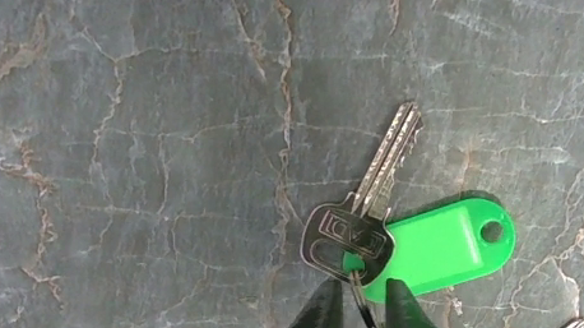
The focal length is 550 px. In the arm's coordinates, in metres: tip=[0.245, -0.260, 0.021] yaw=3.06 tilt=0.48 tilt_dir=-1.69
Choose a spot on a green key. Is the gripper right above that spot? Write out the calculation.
Green key: pixel (457, 239)
Going straight down, the gripper lands at: (362, 276)
Offset right in the picture ≈ 0.026 m
Offset up in the picture ≈ 0.012 m
Picture right, in the arm's axes = (cos(yaw), sin(yaw)) = (cos(3.06), sin(3.06)) = (-0.997, 0.082)
Picture up, in the arm's axes = (-sin(yaw), cos(yaw)) = (-0.082, -0.997)
Move = offset right * picture right + offset up * picture up = 0.026 * (-0.997, 0.082) + 0.012 * (-0.082, -0.997) = (-0.027, -0.010) m
Target = tip + move = (0.245, -0.260) + (-0.027, -0.010) = (0.218, -0.270) m
Distance to move = sqrt((-0.027)^2 + (-0.010)^2) = 0.029 m
Lined up (within 0.02 m)? 0.029 >= 0.02, so no
